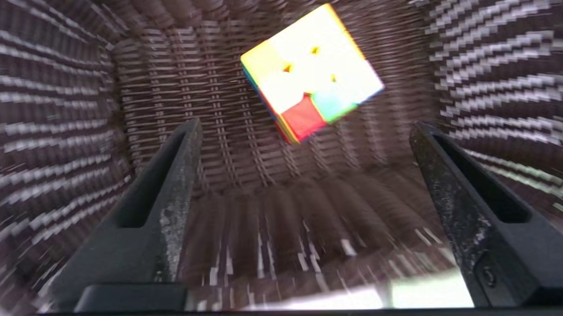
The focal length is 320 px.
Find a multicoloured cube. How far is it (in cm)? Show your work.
Location: (311, 73)
Opposite edges: (264, 102), (357, 45)
Apparent span = sqrt((357 - 264)^2 + (102 - 45)^2) = 109 px
True span ≈ 6.3 cm
Distance = focal length * true span / apparent span = 320 * 6.3 / 109 = 18.5 cm
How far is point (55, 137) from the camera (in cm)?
18.3
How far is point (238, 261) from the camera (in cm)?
16.8
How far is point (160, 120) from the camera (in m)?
0.241
